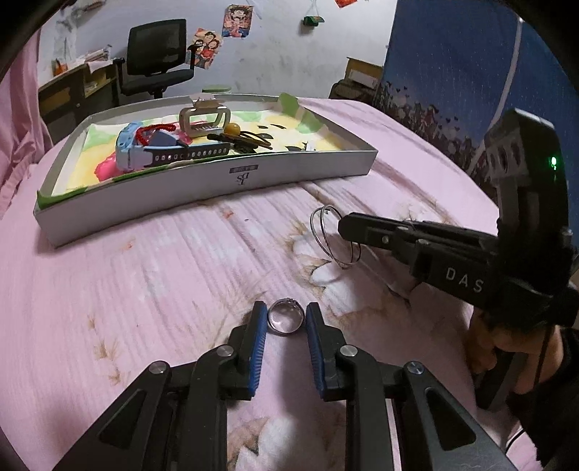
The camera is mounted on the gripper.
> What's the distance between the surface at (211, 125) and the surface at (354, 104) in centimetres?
51.8 centimetres.
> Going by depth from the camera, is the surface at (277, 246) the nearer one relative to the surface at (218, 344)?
No.
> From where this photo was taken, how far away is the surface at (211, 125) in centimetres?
25.0 centimetres.
